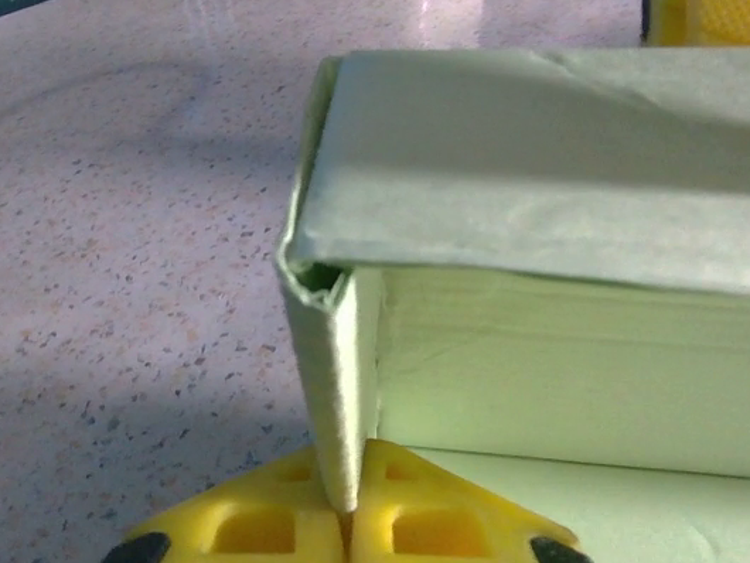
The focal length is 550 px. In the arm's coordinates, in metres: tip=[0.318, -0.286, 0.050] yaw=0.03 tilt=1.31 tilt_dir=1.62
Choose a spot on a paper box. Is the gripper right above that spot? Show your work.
Paper box: pixel (535, 256)
Spot straight below the gripper: (347, 478)
Offset right in the picture ~ 0.019 m
Offset up in the picture ~ -0.014 m (measured parallel to the ground, though from here the point appears above the landing spot)
Picture right, in the arm's axes = (cos(yaw), sin(yaw)) = (cos(0.03), sin(0.03)) = (1.000, 0.030)
Picture up, in the arm's axes = (-sin(yaw), cos(yaw)) = (-0.030, 1.000)
Move = offset right * picture right + offset up * picture up = 0.019 * (1.000, 0.030) + (-0.014) * (-0.030, 1.000) = (0.019, -0.013) m
Goal = tip + move = (0.318, -0.286) + (0.019, -0.013) = (0.337, -0.299) m
Distance to move = sqrt(0.019**2 + (-0.013)**2) = 0.023 m
Lined up (within 0.02 m)? 0.023 >= 0.02, so no
